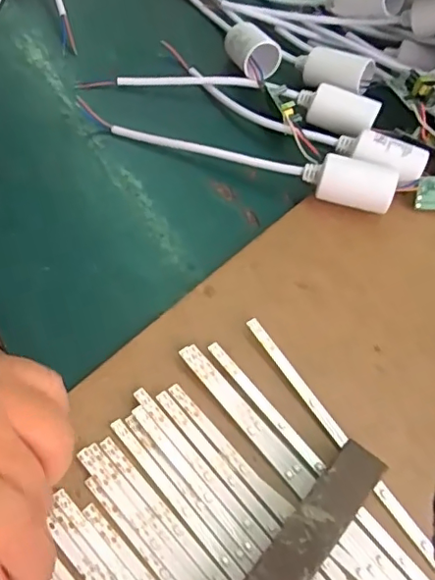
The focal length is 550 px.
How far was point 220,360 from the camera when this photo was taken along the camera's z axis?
0.280 m

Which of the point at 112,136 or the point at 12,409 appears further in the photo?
the point at 112,136

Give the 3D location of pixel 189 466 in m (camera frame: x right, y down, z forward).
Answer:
(-0.014, 0.082, 0.254)

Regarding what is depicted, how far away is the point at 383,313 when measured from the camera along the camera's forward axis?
0.316 meters

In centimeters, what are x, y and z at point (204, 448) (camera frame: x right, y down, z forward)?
(-0.7, 7.5, 25.9)

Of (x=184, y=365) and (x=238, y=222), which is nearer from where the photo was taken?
(x=184, y=365)

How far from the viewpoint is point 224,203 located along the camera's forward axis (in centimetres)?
35.0

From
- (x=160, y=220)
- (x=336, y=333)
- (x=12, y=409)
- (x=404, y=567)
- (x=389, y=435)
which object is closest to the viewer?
(x=12, y=409)

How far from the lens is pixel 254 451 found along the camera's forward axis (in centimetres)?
26.2

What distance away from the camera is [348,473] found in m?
0.248

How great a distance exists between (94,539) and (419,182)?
10.65 inches

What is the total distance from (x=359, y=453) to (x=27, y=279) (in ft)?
0.627

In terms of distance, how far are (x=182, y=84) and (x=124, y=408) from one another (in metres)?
0.242

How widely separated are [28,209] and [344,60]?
23.4 centimetres

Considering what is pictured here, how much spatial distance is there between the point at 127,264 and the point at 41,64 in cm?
19.3

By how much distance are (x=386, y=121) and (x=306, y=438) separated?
8.88 inches

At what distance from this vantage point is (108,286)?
30.3 cm

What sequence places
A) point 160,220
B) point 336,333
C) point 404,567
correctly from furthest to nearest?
point 160,220, point 336,333, point 404,567

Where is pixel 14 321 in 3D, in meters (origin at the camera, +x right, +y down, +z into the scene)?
(-0.109, 0.017, 0.283)

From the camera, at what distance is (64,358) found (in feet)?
0.910

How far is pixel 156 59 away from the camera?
0.405 m

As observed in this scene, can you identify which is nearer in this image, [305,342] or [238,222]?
[305,342]

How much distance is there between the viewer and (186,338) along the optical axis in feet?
0.943
